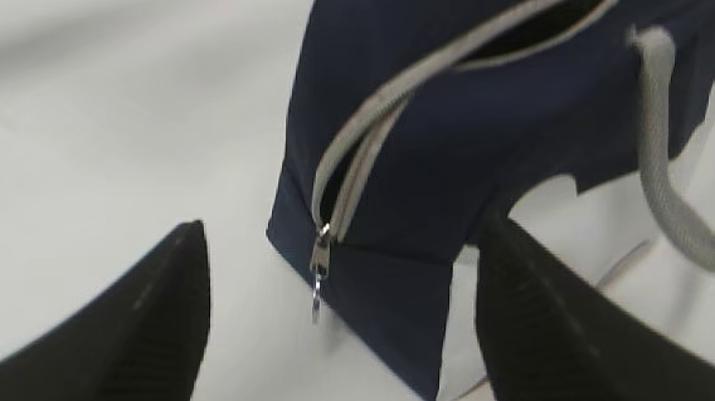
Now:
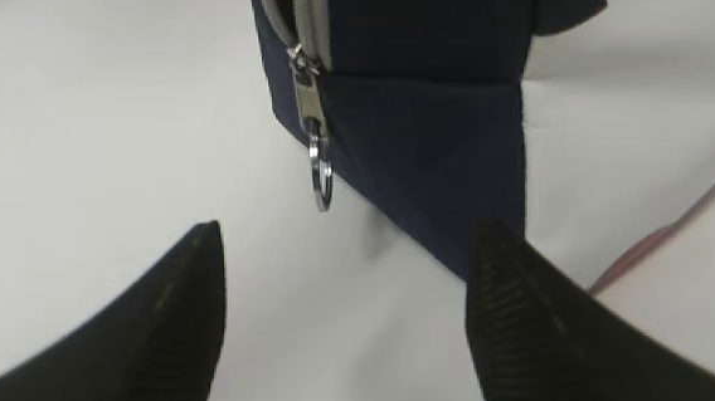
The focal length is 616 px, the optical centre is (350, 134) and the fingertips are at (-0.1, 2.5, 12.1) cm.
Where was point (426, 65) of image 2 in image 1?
[399, 249]
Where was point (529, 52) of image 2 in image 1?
[460, 250]
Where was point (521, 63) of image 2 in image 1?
[455, 255]
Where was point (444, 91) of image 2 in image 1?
[408, 264]
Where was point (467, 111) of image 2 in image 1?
[418, 275]
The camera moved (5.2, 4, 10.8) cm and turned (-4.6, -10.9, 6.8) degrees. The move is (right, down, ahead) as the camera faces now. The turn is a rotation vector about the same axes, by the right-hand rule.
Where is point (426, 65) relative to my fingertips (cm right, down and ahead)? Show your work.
Match in image 1: (399, 249)
Lens distortion: small
With the camera's turn undone = (399, 249) rotated by (4.6, 10.9, -6.8) degrees = (530, 188)
Parallax in y = 188 − 65 = 123 px
Pixels from centre = 188 − 134 = 54 px
Depth = (focal length × move down − pixels from centre × move ahead) ÷ parallax = (616 × 4 − 54 × 10.8) ÷ 123 = (2464 − 583.2) ÷ 123 = 1880.8 ÷ 123 = 15.3 cm
Right of the camera = (x − centre x) × depth ÷ focal length = (426 − 350) × 15.3 ÷ 616 = 1.9 cm
Down from the camera = (y − centre y) × depth ÷ focal length = (65 − 134) × 15.3 ÷ 616 = -1.7 cm
From the fingertips = (right, down, depth) − fingertips = (1.9, -1.7, 15.3) − (-0.1, 2.5, 12.1) = (2.0, -4.2, 3.2) cm
Between the fingers? no
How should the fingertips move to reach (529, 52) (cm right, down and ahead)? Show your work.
Match in image 1: (460, 250)
Lens distortion: small
With the camera's turn undone = (460, 250) rotated by (4.6, 10.9, -6.8) degrees = (595, 183)
Parallax in y = 183 − 52 = 131 px
Pixels from centre = 183 − 134 = 49 px
Depth = (focal length × move down − pixels from centre × move ahead) ÷ parallax = (616 × 4 − 49 × 10.8) ÷ 131 = (2464 − 529.2) ÷ 131 = 1934.8 ÷ 131 = 14.8 cm
Right of the camera = (x − centre x) × depth ÷ focal length = (529 − 350) × 14.8 ÷ 616 = 4.3 cm
Down from the camera = (y − centre y) × depth ÷ focal length = (52 − 134) × 14.8 ÷ 616 = -2.0 cm
From the fingertips = (right, down, depth) − fingertips = (4.3, -2.0, 14.8) − (-0.1, 2.5, 12.1) = (4.4, -4.5, 2.7) cm
Between the fingers? no
